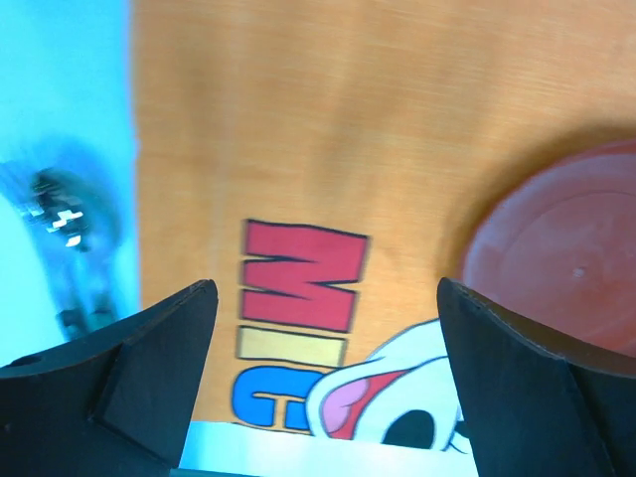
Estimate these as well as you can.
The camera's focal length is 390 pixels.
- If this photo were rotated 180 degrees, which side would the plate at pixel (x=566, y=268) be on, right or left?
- left
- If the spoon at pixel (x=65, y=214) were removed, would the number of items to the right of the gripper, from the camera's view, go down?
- no
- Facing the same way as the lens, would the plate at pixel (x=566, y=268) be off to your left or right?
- right
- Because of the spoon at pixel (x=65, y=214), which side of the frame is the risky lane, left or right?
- left
